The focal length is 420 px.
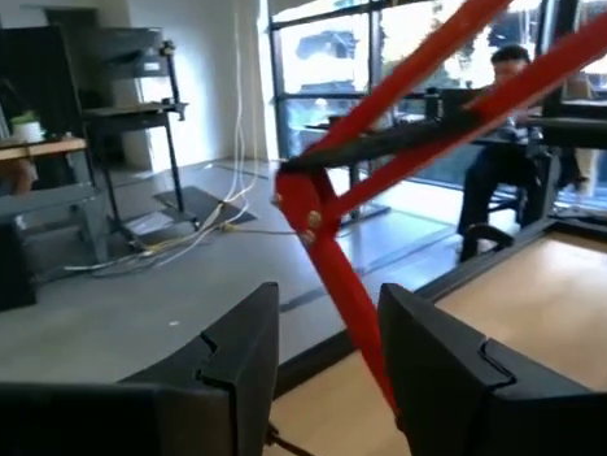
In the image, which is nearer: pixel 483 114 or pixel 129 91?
pixel 483 114

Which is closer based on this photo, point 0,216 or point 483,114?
point 483,114

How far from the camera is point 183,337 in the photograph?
206.8cm

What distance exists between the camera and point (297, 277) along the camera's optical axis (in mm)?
2615

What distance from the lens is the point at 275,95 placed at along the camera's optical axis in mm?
4798

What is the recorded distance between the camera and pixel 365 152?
0.664 ft

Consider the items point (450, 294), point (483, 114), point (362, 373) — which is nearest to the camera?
point (483, 114)

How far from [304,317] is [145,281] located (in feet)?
3.742

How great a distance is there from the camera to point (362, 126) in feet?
0.670

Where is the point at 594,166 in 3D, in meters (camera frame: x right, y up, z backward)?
(1.631, 0.342, -2.374)

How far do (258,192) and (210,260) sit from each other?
61.13 inches

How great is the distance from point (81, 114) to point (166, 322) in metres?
1.490

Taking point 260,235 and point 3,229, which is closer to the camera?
point 3,229

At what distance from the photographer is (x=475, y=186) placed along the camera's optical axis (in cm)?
221.4

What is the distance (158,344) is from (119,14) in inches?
140.50

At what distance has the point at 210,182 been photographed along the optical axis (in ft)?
15.263

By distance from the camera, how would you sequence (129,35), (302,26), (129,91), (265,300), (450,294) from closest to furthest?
(265,300), (450,294), (129,35), (129,91), (302,26)

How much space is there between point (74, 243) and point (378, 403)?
3.247 meters

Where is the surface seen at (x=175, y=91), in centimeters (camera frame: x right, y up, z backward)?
(-85.9, 91.4, -279.1)

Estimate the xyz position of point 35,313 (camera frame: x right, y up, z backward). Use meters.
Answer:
(-1.539, -0.491, -2.349)

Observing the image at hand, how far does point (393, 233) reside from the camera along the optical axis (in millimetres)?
3200

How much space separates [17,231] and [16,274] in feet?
0.834

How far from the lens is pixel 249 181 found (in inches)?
184.36
